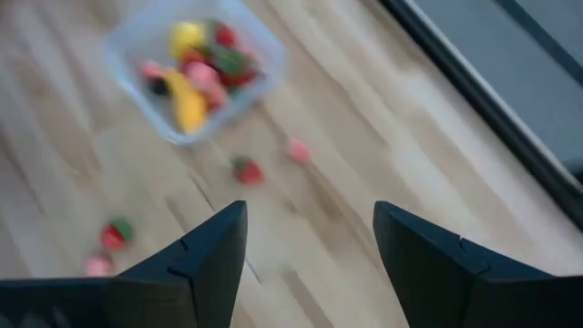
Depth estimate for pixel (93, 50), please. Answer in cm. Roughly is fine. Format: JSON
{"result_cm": 42}
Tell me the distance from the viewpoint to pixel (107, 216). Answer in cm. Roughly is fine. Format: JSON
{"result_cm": 37}
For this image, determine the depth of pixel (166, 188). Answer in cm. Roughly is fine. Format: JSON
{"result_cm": 38}
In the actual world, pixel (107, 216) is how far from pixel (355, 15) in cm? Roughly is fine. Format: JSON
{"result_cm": 43}
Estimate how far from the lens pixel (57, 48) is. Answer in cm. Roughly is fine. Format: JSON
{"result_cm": 42}
